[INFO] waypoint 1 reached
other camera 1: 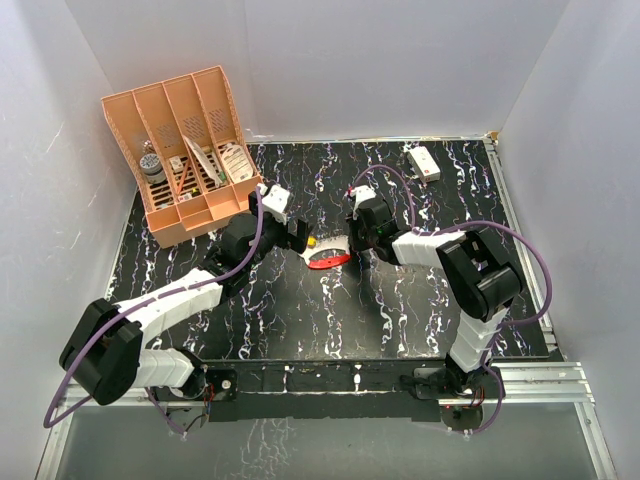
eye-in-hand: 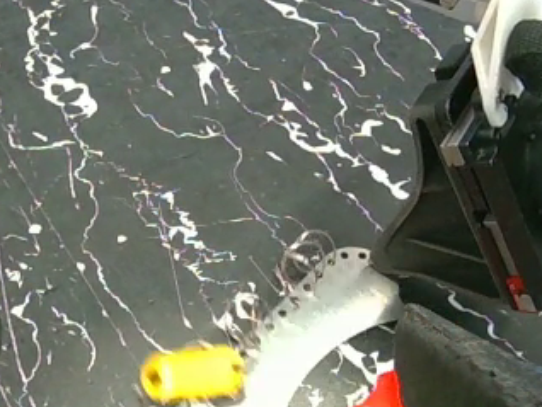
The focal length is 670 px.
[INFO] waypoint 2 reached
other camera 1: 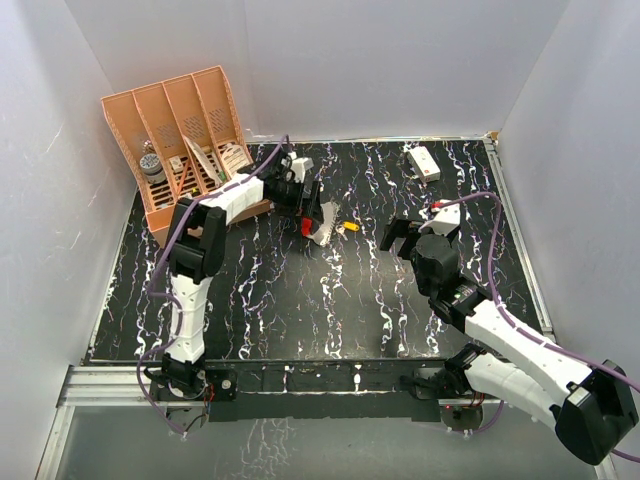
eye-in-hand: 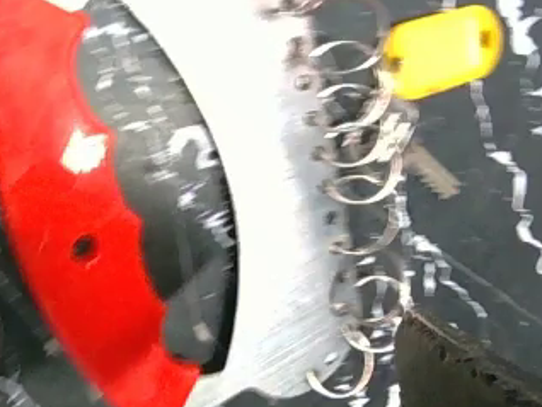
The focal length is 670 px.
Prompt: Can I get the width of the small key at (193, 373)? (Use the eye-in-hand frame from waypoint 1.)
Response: The width of the small key at (193, 373) is 2.5 cm.

